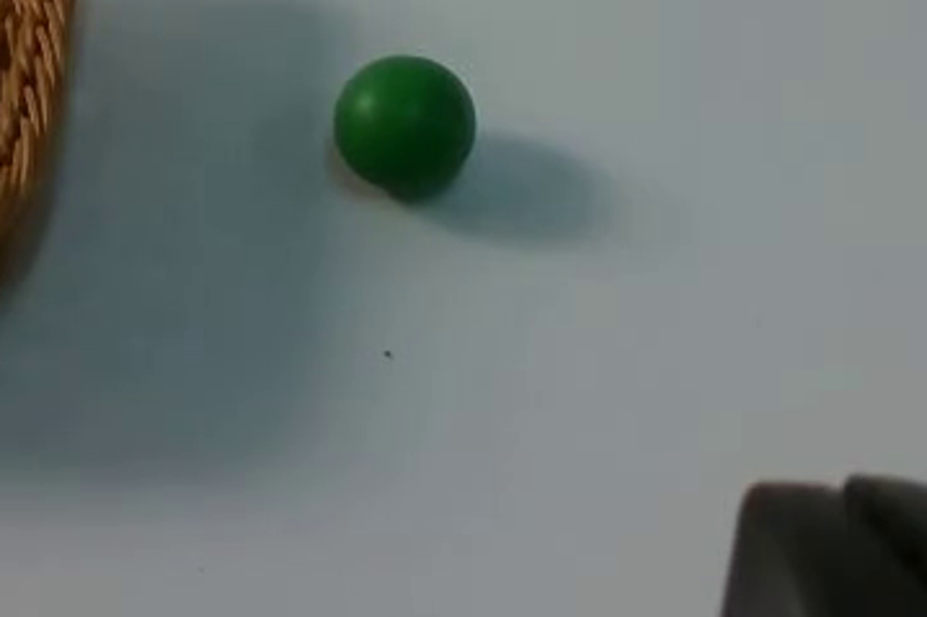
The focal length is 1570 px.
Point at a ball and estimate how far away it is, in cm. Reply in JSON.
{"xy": [406, 125], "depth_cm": 47.7}
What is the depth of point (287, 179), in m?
0.512
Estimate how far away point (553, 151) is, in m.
0.514
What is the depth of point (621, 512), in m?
0.427
